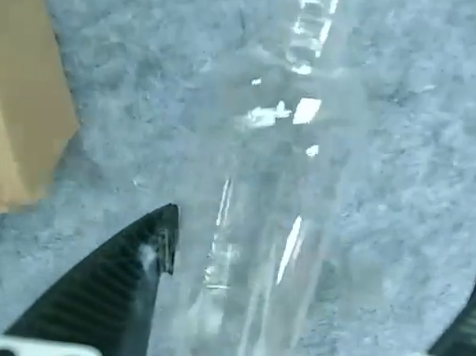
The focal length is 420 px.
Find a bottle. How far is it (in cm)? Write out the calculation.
Location: (281, 136)
Edges: (194, 162), (342, 191)
Apparent span = sqrt((342 - 194)**2 + (191 - 162)**2) = 151 px
Real span ~ 4.9 cm
Distance = focal length * real span / apparent span = 420 * 4.9 / 151 = 13.6 cm
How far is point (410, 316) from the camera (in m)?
0.16
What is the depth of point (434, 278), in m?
0.15
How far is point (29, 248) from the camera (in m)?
0.15
